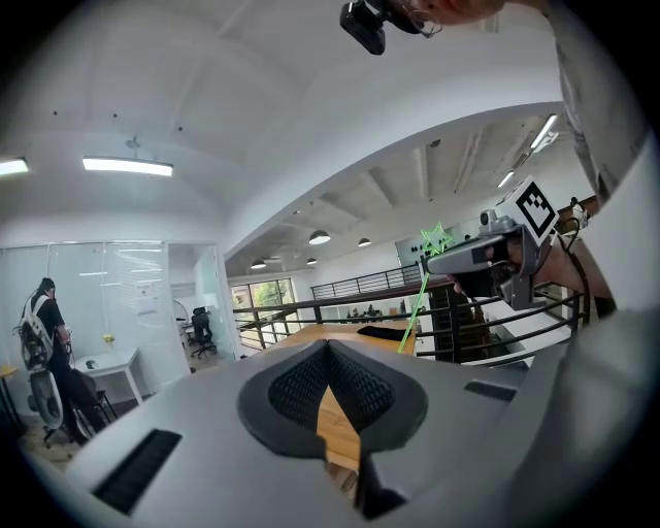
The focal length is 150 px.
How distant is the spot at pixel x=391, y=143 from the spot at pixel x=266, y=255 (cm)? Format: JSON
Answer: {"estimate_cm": 622.2}
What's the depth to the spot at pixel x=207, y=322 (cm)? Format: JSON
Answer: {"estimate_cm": 290.1}
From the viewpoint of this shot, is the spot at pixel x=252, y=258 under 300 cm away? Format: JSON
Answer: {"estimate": false}
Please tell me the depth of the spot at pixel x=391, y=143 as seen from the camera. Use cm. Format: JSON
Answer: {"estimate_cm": 107.5}
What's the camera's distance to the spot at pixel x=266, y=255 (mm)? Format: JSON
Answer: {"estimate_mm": 6383}
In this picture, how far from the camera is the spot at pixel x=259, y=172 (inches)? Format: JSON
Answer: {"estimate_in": 83.4}
